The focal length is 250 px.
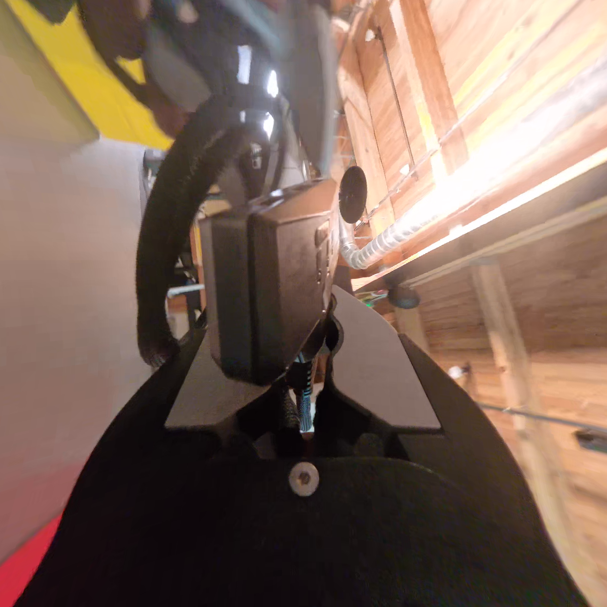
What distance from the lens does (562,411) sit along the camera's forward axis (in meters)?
2.133

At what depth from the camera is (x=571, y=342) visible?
2.032 meters

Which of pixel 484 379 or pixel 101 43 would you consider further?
pixel 484 379

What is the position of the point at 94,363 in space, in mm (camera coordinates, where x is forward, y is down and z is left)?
(303, 71, 249)

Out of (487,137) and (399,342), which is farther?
(487,137)

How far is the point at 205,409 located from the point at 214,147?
7.0 cm

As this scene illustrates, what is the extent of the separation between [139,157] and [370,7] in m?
5.310

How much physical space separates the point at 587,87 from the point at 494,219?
666 mm

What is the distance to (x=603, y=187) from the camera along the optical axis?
4.156ft

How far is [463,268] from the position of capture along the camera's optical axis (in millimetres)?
2838

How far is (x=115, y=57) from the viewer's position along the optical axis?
11.5 centimetres

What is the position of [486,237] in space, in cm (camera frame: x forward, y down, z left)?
(178.5, -46.4, -128.2)

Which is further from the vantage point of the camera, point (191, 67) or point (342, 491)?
point (191, 67)

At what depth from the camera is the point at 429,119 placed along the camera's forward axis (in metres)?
2.576

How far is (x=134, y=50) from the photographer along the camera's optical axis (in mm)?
111

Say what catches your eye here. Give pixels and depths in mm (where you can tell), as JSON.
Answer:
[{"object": "thin blue-and-black braided lead", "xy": [303, 404], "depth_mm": 124}, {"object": "thick black braided cable", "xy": [170, 236]}]

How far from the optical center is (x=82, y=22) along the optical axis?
10.9 cm

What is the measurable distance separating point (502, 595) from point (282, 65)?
0.504 ft
